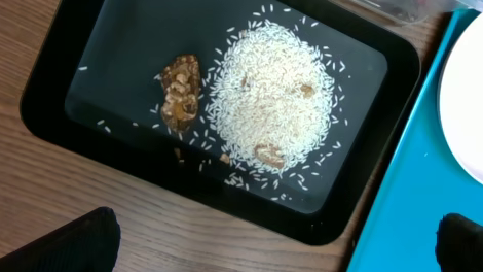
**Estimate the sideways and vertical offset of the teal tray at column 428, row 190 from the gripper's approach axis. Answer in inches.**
5.7 in to the right; 5.6 in down

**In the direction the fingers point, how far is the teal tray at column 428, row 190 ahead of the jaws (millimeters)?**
184 mm

